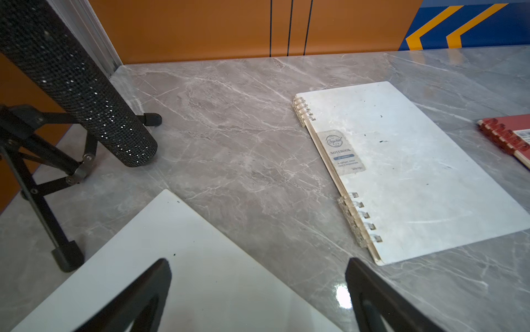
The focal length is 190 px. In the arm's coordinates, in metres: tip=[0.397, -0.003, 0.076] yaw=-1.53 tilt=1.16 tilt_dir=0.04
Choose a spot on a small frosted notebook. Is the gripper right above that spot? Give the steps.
Small frosted notebook: pixel (422, 203)
Spot straight below the gripper: (260, 285)
Offset right in the image: about 0.158 m
Offset up in the image: about 0.064 m
Image right, in the arm's axes = (cos(yaw), sin(yaw)) = (cos(-1.53), sin(-1.53)) = (0.041, -0.999)
Image up, in the arm's axes = (-sin(yaw), cos(yaw)) = (0.999, 0.041)
Move = offset right * image right + offset up * image up = 0.158 * (0.041, -0.999) + 0.064 * (0.999, 0.041) = (0.070, -0.155) m
Target = tip + move = (0.397, -0.003) + (0.070, -0.155) = (0.467, -0.158) m
Distance to move = sqrt(0.070^2 + (-0.155)^2) = 0.170 m
Lined up (within 0.02 m)? 0.170 >= 0.02, so no
